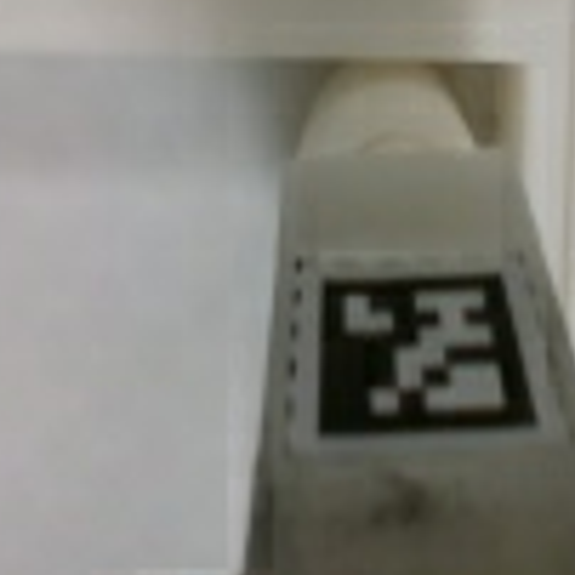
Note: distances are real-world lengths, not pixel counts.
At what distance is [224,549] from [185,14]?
63 mm

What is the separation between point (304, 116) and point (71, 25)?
1.68 inches

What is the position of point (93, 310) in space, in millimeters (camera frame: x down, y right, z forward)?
(2, -34, 162)

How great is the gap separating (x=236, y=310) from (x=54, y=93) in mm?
37

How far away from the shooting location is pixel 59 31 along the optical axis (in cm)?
12.9

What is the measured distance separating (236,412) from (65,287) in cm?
3.2

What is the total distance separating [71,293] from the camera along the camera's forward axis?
0.162 m

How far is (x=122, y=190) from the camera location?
0.520 ft

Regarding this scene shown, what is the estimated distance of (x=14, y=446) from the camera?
0.546 ft

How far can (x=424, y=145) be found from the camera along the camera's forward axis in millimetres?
130

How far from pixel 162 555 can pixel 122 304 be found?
27 mm

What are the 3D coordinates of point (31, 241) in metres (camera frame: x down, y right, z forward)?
(-0.005, -0.044, 0.160)

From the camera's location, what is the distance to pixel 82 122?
157mm

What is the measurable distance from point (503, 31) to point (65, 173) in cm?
7.7

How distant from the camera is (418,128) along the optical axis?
131 mm

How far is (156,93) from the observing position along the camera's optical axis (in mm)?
156

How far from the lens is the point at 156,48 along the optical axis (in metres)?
0.129

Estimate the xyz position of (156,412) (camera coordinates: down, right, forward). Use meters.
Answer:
(0.012, -0.023, 0.165)
